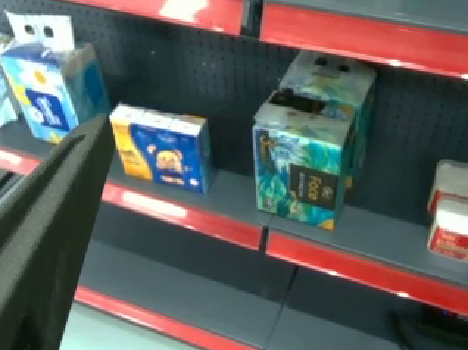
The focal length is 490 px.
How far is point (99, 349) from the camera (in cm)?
109.8
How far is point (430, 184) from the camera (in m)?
0.851
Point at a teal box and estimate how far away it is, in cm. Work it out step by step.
Pixel: (56, 84)
Edge pixels: (18, 101), (98, 66)
Apparent span = √((98 − 18)² + (101 − 66)²) = 87 px
Real span ≈ 15.4 cm
Depth = focal length × real span ÷ apparent span = 490 × 15.4 ÷ 87 = 86.7 cm
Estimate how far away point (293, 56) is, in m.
0.875
